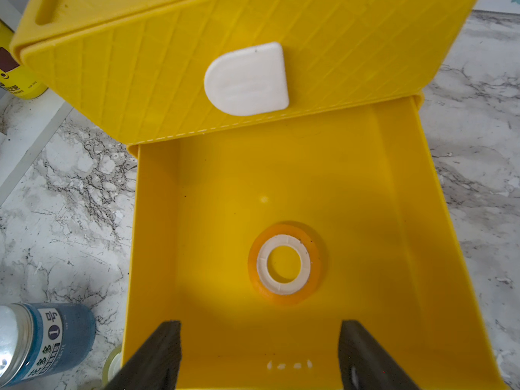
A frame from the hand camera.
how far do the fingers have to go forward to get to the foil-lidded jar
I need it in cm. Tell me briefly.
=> 7.7cm in the pointing direction.
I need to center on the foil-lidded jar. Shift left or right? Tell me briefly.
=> Left.
